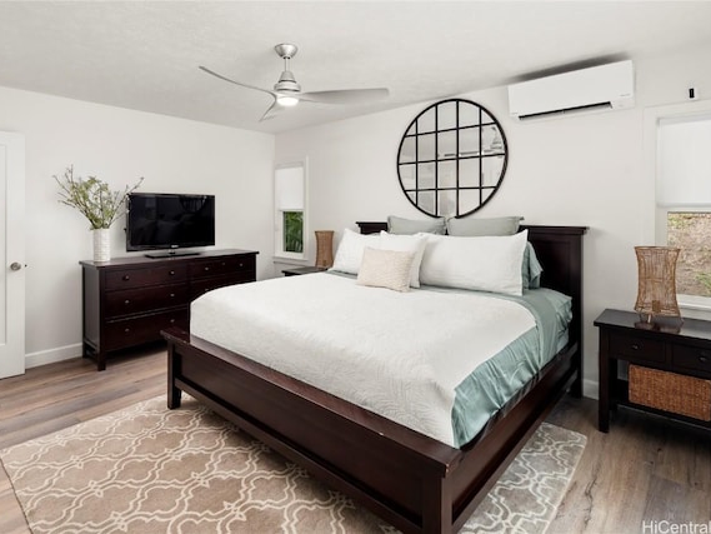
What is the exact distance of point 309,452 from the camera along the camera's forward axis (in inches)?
81.0

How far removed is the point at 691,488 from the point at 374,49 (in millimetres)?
3062

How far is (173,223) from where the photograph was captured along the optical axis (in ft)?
14.9

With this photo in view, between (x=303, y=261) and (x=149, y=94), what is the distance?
257cm

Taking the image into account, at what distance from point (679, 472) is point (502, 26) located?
8.74 feet

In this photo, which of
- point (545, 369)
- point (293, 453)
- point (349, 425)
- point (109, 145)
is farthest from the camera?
point (109, 145)

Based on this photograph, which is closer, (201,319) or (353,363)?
(353,363)

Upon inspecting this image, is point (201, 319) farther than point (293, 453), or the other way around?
point (201, 319)

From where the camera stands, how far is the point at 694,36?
267 centimetres

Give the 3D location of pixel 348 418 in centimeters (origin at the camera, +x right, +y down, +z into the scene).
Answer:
(-3, 64, 178)

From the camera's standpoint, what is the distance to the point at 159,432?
8.70 ft

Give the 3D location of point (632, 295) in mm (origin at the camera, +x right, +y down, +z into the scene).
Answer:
(1990, 207, 3094)

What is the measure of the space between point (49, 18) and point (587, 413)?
4.21 m

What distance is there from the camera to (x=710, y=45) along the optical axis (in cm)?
277

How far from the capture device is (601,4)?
7.46 ft

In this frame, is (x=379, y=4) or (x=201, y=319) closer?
(x=379, y=4)

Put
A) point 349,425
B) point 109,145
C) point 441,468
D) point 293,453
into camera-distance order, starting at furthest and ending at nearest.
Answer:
point 109,145, point 293,453, point 349,425, point 441,468

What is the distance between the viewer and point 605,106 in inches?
121

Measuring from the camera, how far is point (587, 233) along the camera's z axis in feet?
10.7

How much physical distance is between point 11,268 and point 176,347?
197 centimetres

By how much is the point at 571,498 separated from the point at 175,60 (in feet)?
11.8

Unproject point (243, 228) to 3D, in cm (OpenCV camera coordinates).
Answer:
(-146, -50, 544)

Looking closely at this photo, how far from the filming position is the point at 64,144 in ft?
12.8
